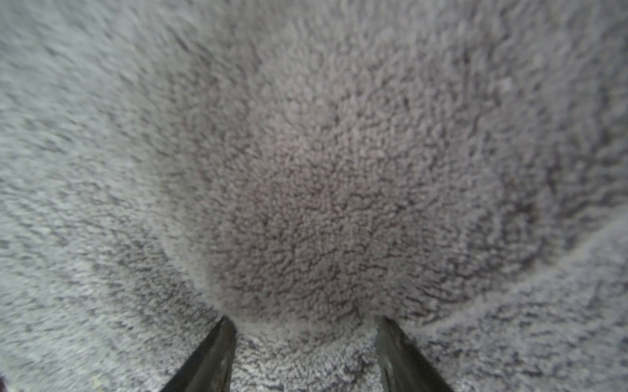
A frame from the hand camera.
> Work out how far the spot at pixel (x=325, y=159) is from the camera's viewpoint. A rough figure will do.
The camera is 0.08 meters from the spot at pixel (x=325, y=159).
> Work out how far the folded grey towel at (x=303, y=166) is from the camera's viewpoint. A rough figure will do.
The camera is 0.08 meters from the folded grey towel at (x=303, y=166).
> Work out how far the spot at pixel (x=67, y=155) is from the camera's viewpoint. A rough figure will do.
The camera is 0.08 meters from the spot at pixel (x=67, y=155).
